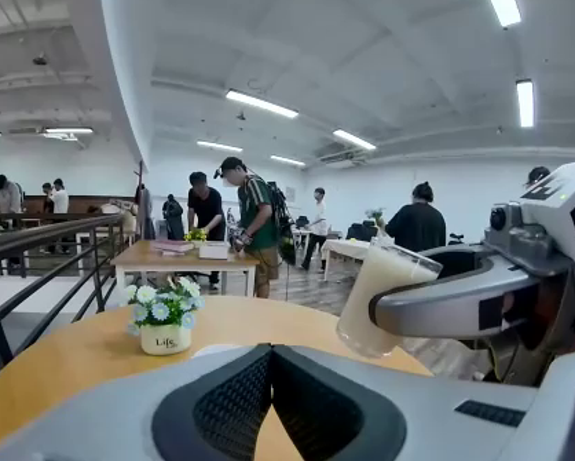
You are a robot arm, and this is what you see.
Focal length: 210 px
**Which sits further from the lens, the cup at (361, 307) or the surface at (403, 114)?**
the surface at (403, 114)

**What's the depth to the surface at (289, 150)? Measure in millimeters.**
6430 mm

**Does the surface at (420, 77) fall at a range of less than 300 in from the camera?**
yes

